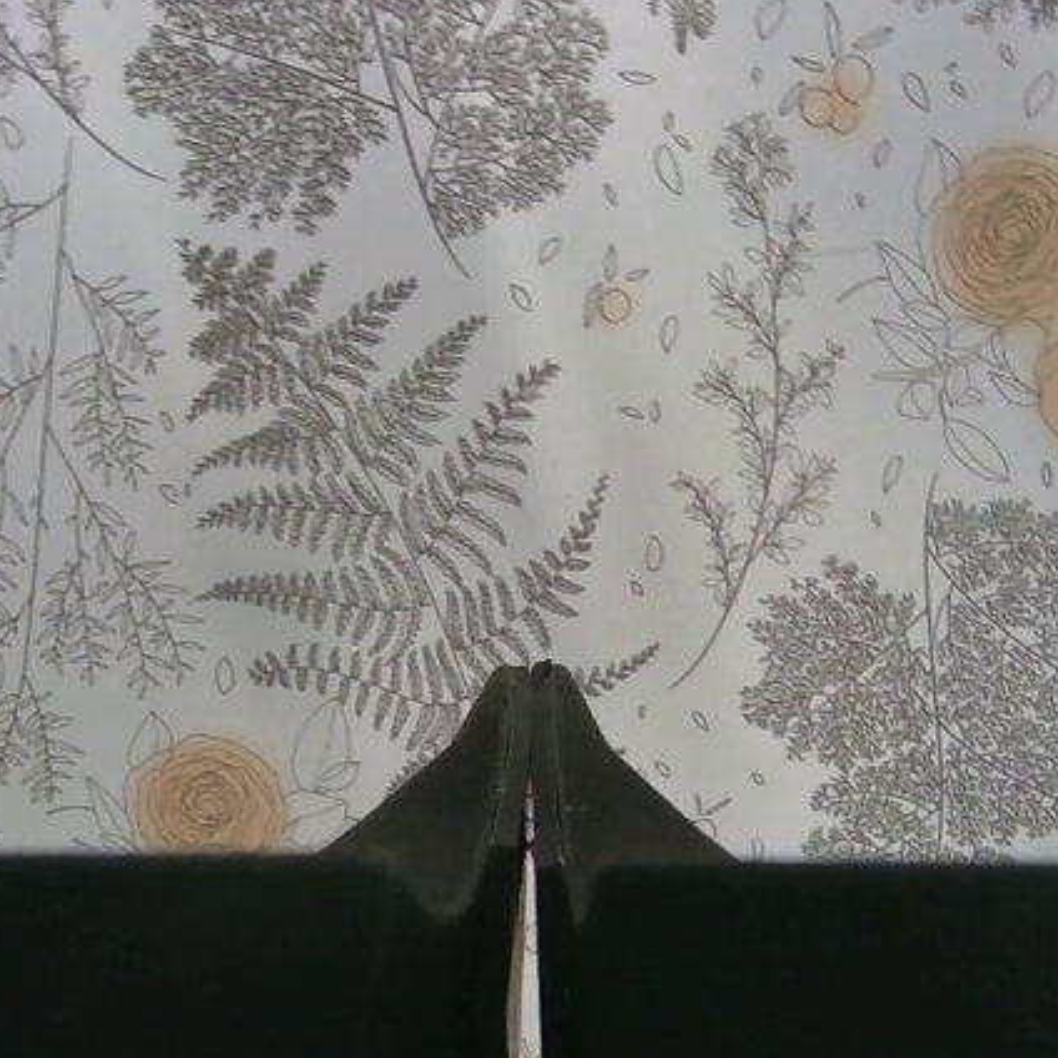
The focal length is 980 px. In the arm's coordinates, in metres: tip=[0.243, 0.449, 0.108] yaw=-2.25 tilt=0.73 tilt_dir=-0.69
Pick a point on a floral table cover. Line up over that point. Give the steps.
Floral table cover: pixel (268, 343)
Where the gripper would land: (535, 587)
Error right in the picture ≈ -0.061 m
Error up in the picture ≈ 0.057 m
Picture right, in the arm's axes = (cos(yaw), sin(yaw)) = (cos(-2.25), sin(-2.25)) = (-0.628, -0.778)
Picture up, in the arm's axes = (-sin(yaw), cos(yaw)) = (0.778, -0.628)
Move = error right · picture right + error up · picture up = -0.061 · (-0.628, -0.778) + 0.057 · (0.778, -0.628) = (0.083, 0.012) m
New position = tip + move = (0.243, 0.449) + (0.083, 0.012) = (0.326, 0.461) m
Length of the move = √(0.083² + 0.012²) = 0.084 m
Lined up already (within 0.02 m)? 0.084 ≥ 0.02, so no
